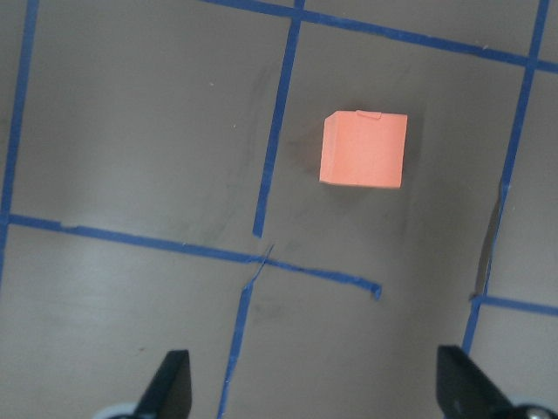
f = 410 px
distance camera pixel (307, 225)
40.2 centimetres.
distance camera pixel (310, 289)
40.9 centimetres.
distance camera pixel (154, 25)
37.7 centimetres.
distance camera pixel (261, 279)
40.6 centimetres.
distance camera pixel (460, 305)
41.7 centimetres.
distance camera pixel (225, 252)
40.2 centimetres.
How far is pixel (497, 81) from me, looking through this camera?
39.4 centimetres.
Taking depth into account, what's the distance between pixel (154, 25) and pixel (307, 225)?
23.7 centimetres.
